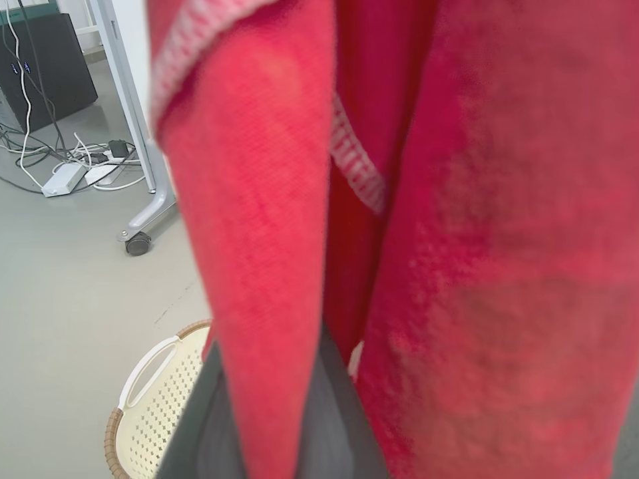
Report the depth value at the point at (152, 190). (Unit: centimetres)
100.9 centimetres
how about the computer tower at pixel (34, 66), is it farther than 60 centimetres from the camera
yes
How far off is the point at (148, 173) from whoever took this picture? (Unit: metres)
0.976 metres
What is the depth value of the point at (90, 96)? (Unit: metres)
1.708 metres
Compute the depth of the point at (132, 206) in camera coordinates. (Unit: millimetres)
944 millimetres
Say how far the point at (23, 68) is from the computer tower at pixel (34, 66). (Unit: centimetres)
6.9 centimetres
